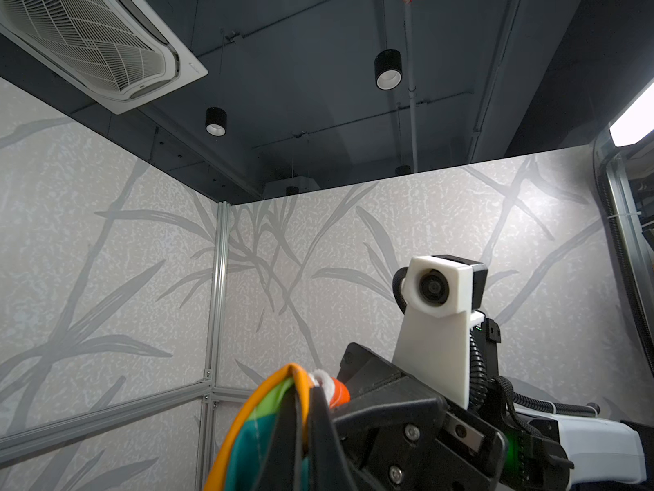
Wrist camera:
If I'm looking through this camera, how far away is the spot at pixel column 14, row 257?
431 millimeters

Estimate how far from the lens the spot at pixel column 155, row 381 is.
671 millimeters

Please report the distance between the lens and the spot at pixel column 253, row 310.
862 millimeters

